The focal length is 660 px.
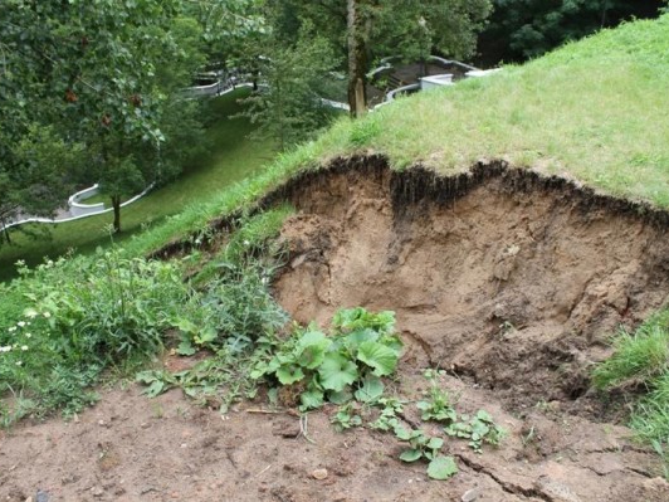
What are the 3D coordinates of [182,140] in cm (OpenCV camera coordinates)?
(-547, -399, 2361)

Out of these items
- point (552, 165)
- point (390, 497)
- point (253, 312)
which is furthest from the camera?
point (552, 165)

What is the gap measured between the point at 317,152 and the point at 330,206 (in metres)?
0.60

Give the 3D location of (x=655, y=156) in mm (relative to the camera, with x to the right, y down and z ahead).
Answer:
(2613, -768, 5419)

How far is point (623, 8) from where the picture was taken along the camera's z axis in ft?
89.7

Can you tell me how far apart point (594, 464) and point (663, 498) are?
13.2 inches

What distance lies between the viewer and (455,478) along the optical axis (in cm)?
302

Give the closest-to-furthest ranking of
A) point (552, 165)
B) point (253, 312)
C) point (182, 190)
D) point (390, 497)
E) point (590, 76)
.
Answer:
point (390, 497) < point (253, 312) < point (552, 165) < point (590, 76) < point (182, 190)

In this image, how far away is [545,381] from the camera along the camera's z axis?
405 centimetres

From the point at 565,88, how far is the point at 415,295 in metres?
3.53

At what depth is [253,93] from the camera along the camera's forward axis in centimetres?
2392

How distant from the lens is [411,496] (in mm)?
2918

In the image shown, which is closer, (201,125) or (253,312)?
(253,312)

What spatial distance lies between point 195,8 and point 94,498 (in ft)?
17.4

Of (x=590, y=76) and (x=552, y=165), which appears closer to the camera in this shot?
(x=552, y=165)

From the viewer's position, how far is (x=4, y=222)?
58.6 feet

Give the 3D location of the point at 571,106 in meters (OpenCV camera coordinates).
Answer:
(2.42, -1.48, 6.77)

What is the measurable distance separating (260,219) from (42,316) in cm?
231

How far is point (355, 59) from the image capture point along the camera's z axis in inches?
592

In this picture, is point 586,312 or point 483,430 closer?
point 483,430

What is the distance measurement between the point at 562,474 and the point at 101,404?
248 cm

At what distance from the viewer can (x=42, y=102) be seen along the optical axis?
6870 mm

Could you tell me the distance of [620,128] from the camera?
6111mm
